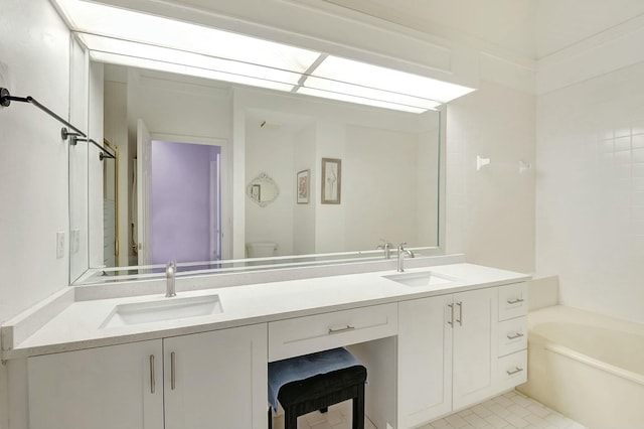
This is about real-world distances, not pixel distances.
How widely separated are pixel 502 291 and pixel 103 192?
231 centimetres

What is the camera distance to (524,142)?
8.96 ft

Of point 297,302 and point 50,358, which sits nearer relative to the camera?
point 50,358

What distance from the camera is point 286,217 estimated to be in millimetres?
1859

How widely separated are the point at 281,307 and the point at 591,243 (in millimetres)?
2711

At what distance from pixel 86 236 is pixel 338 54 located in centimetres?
164

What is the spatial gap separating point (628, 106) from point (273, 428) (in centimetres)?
338

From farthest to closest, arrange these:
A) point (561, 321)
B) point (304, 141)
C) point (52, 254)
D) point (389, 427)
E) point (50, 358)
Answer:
point (561, 321) → point (304, 141) → point (389, 427) → point (52, 254) → point (50, 358)

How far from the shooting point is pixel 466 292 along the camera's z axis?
1654mm

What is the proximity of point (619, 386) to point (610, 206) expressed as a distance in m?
1.41

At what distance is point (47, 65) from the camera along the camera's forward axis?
1098 mm

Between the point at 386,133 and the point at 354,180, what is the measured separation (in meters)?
0.48

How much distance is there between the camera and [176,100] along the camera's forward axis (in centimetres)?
158

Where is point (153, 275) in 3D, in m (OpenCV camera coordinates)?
(-0.87, 0.31, 1.49)

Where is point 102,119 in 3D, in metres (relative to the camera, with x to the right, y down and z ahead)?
(-1.09, -0.47, 1.44)

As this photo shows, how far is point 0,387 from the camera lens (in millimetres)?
829

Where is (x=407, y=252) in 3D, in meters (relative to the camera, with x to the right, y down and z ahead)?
(0.60, 0.27, 2.05)

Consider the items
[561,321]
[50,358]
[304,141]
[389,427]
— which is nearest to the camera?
[50,358]

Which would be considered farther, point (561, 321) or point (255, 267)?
point (561, 321)

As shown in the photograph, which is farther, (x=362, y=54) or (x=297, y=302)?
(x=362, y=54)

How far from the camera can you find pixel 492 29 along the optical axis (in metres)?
2.40

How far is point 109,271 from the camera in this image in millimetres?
1440

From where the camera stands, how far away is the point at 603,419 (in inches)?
65.0
